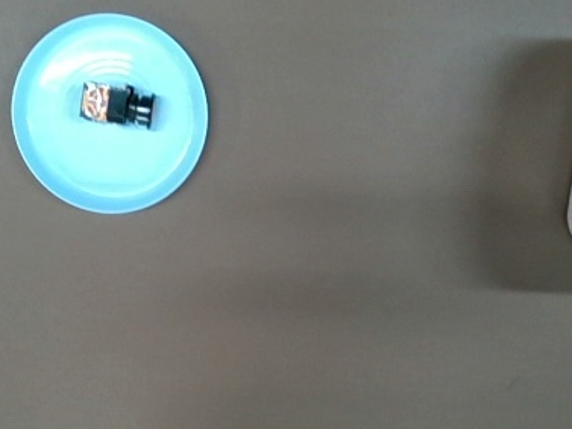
For a 0.09 meters opening, is the light blue plate narrow enough? Return JSON. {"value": false}
Give the depth of the light blue plate relative to the camera. Give it in metres. Return JSON. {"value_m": 0.582}
